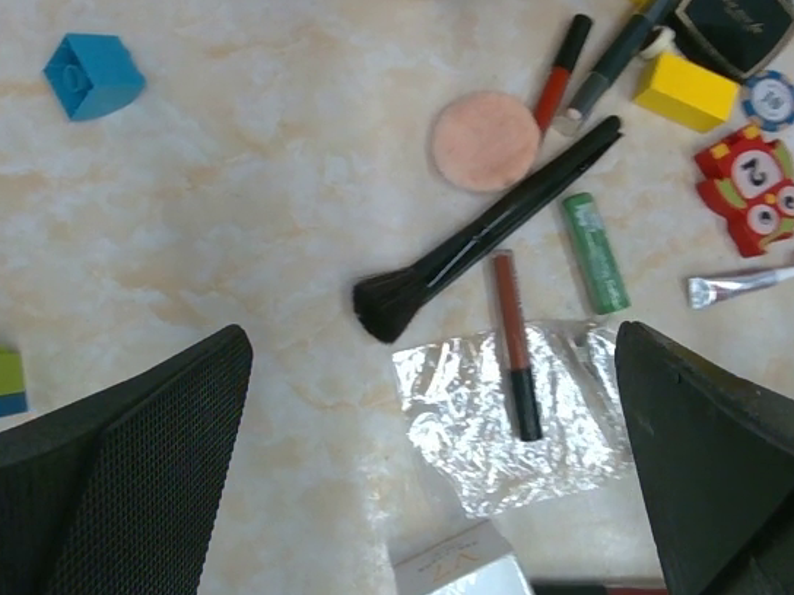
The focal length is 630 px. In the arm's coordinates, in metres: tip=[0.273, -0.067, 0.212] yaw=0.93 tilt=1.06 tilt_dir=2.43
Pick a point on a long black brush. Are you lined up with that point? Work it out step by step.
Long black brush: pixel (393, 293)
Going straight down, the gripper lands at: (381, 360)
Gap right in the image ≈ 0.004 m
Gap up in the image ≈ 0.034 m
Image right, in the arm's axes = (cos(yaw), sin(yaw)) = (cos(0.93), sin(0.93)) = (0.598, 0.802)
Image up, in the arm's axes = (-sin(yaw), cos(yaw)) = (-0.802, 0.598)
Move = gap right · image right + gap up · image up = 0.004 · (0.598, 0.802) + 0.034 · (-0.802, 0.598) = (-0.025, 0.024) m
New position = tip + move = (0.273, -0.067) + (-0.025, 0.024) = (0.248, -0.043) m
Distance to move = √((-0.025)² + 0.024²) = 0.035 m
Lined up (within 0.02 m)? 0.035 ≥ 0.02, so no
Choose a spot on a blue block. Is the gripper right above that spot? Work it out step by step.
Blue block: pixel (97, 80)
Going straight down, the gripper lands at: (381, 360)
Gap right in the image ≈ -0.145 m
Gap up in the image ≈ 0.133 m
Image right, in the arm's axes = (cos(yaw), sin(yaw)) = (cos(0.93), sin(0.93)) = (0.598, 0.802)
Image up, in the arm's axes = (-sin(yaw), cos(yaw)) = (-0.802, 0.598)
Move = gap right · image right + gap up · image up = -0.145 · (0.598, 0.802) + 0.133 · (-0.802, 0.598) = (-0.193, -0.037) m
New position = tip + move = (0.273, -0.067) + (-0.193, -0.037) = (0.080, -0.104) m
Distance to move = √((-0.193)² + (-0.037)²) = 0.197 m
Lined up (within 0.02 m)? 0.197 ≥ 0.02, so no
